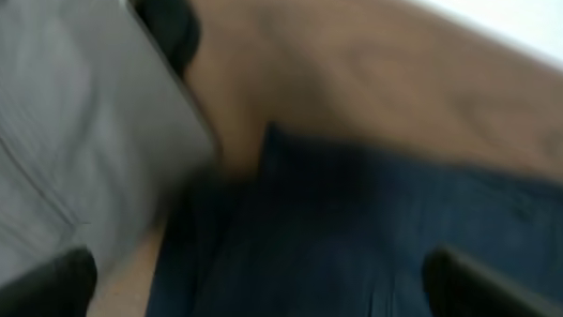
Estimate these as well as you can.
Within 50 millimetres, is the end effector aimed at the grey cloth @ (x=23, y=120)?
nope
What's the along-axis gap between the gripper tips and the grey cloth @ (x=23, y=120)? Answer in millimeters. A rough figure will do. Spell it out.
one hundred one millimetres
